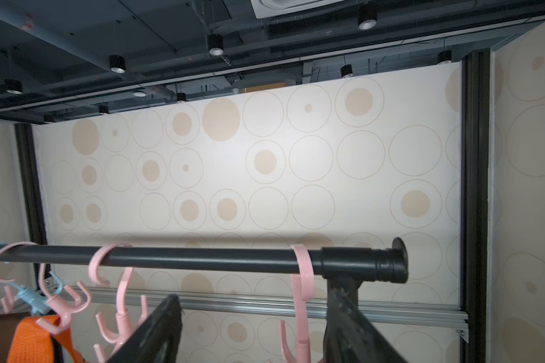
For the TCP to aim directly at the orange strap seen at (30,355), the required in-plane correction is 10.3 inches left and 7.6 inches down.
Only counting the approach direction, the orange strap seen at (30,355) is forward of the fingertip plane by 2.9 inches.
